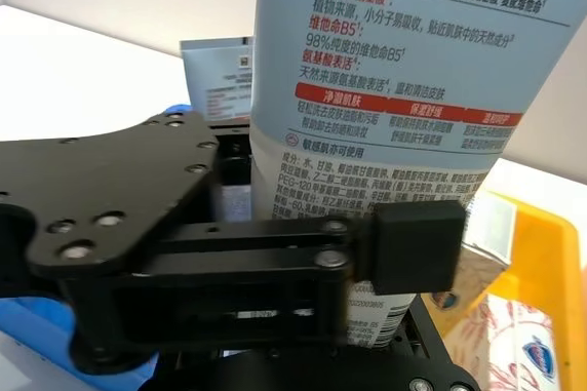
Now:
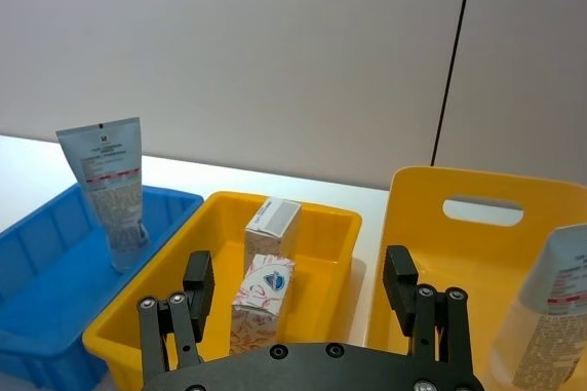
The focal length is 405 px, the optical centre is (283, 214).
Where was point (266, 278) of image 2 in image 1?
[527, 351]
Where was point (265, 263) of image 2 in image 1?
[514, 317]
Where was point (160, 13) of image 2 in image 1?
out of view
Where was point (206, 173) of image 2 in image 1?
hidden
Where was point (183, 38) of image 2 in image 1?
out of view
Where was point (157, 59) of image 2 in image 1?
out of view
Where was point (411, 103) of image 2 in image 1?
out of view
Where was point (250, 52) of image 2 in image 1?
out of view
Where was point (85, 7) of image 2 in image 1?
out of view
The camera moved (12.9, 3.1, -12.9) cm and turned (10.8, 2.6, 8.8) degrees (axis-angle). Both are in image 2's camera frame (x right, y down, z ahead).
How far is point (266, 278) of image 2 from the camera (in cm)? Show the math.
In image 1: (527, 351)
Lens distortion: small
Corrected for the turn = (527, 351) rotated by (-10.8, -2.6, -8.8) degrees = (545, 396)
Disparity in x = 545 − 266 = 279 px
Pixels from centre = 545 − 283 = 262 px
Depth = (focal length × move right − pixels from centre × move ahead) / disparity = (405 × 12.9 − 262 × (-12.9)) / 279 = (5224.5 − (-3379.8)) / 279 = 8604.3 / 279 = 30.8 cm
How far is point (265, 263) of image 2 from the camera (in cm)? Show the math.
In image 1: (514, 317)
Lens distortion: small
Corrected for the turn = (514, 317) rotated by (-10.8, -2.6, -8.8) degrees = (522, 361)
Disparity in x = 522 − 265 = 257 px
Pixels from centre = 522 − 283 = 239 px
Depth = (focal length × move right − pixels from centre × move ahead) / disparity = (405 × 12.9 − 239 × (-12.9)) / 257 = (5224.5 − (-3083.1)) / 257 = 8307.6 / 257 = 32.3 cm
